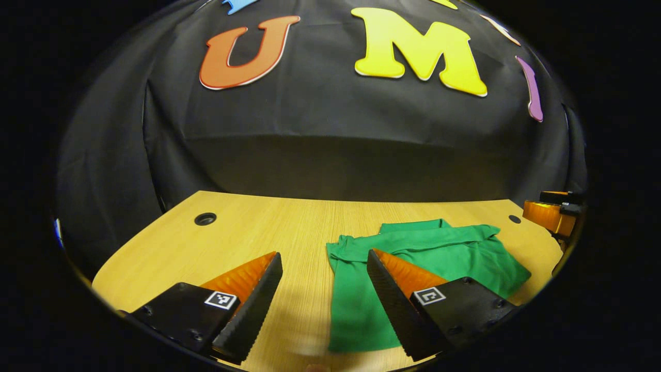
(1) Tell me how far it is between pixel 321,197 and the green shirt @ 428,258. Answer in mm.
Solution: Looks like 279 mm.
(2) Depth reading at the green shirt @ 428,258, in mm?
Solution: Somewhere near 220 mm.
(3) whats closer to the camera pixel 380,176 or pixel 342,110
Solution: I'd say pixel 342,110.
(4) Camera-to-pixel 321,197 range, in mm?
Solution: Close to 396 mm.
